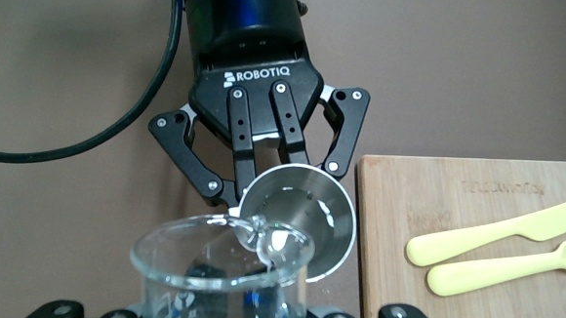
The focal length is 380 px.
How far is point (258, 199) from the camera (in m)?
0.180
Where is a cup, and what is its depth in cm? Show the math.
Location: (224, 310)
Edges: (143, 298), (304, 298)
Apparent size = 304 - 143 = 161 px
Physical size ≈ 4.5 cm
Distance = focal length * physical size / apparent size = 380 * 4.5 / 161 = 10.6 cm
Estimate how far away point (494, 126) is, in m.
0.356
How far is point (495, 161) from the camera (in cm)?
32.6
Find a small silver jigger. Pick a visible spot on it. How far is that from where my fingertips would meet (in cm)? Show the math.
Where the fingertips would meet: pixel (240, 286), depth ≈ 16.4 cm
Small silver jigger: pixel (296, 195), depth ≈ 18.4 cm
Ahead = object depth - fingertip depth = 18.4 - 16.4 = 2.0 cm
Right of the fingertips ≈ 2.6 cm
Down from the fingertips ≈ -3.7 cm
Straight-line distance = sqrt(ahead^2 + right^2 + down^2) = sqrt(2.0^2 + 2.6^2 + (-3.7)^2) = 4.9 cm
